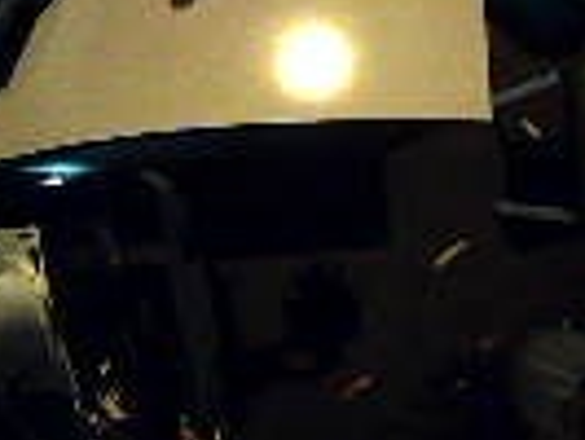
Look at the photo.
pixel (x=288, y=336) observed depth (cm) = 115
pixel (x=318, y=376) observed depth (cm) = 116
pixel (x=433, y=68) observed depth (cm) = 26
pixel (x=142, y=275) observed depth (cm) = 80
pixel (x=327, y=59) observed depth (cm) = 27
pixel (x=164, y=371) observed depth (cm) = 80
